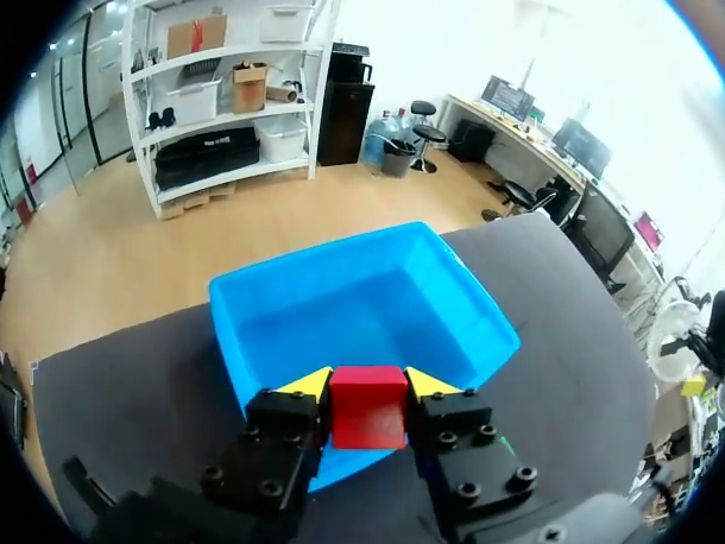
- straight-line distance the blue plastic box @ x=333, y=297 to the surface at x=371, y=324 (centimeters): 4.9
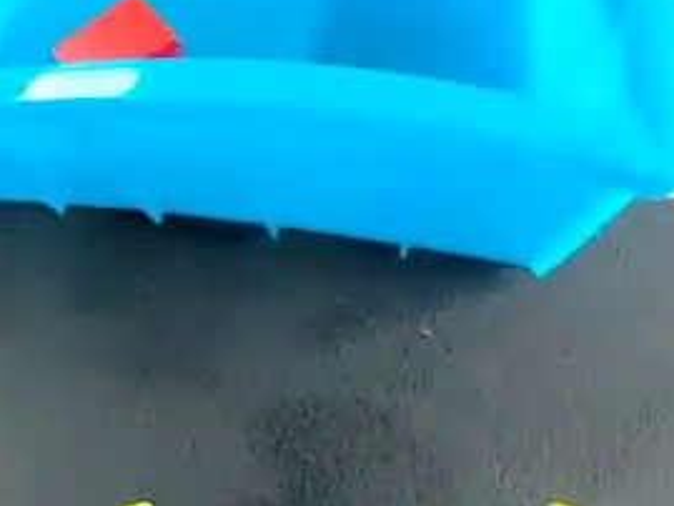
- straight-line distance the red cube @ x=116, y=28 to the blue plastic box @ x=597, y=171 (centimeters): 12.9
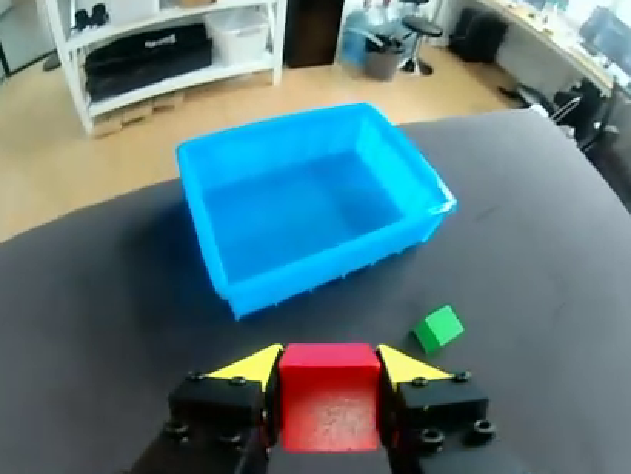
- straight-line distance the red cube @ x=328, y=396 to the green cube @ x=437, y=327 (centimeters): 19.6
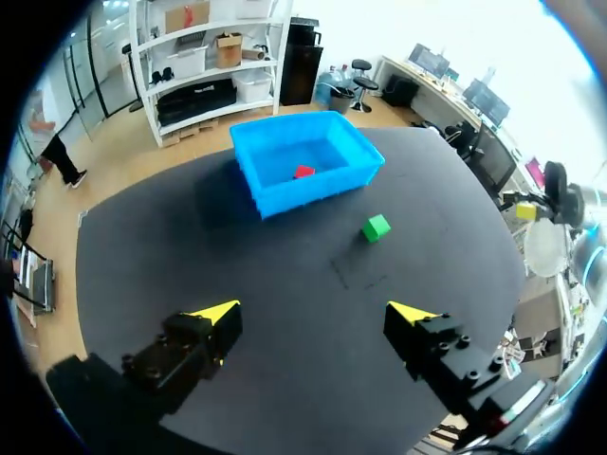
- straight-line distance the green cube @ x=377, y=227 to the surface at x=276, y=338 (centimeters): 21.5
